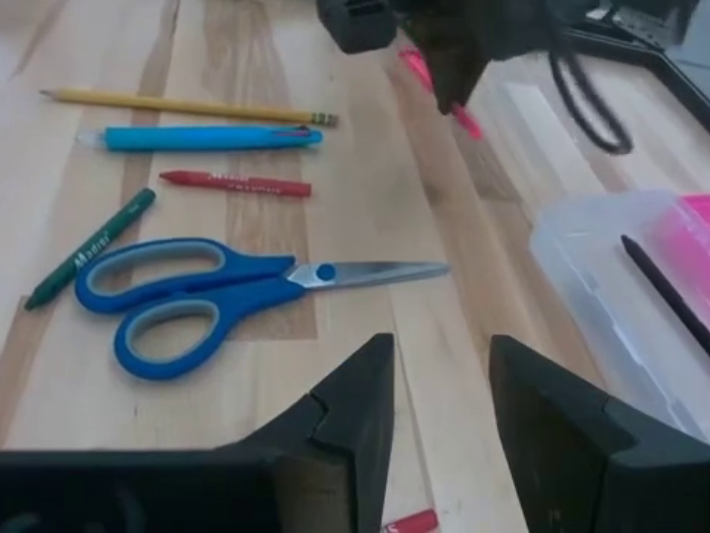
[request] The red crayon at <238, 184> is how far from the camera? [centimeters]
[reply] 30.2 centimeters
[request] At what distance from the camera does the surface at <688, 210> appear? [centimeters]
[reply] 33.3 centimeters
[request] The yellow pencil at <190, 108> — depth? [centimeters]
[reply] 33.9 centimeters
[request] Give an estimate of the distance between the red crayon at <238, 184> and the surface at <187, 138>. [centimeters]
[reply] 4.5 centimeters
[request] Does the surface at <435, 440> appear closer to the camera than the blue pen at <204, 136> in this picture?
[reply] yes
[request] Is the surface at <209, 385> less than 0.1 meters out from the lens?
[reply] no
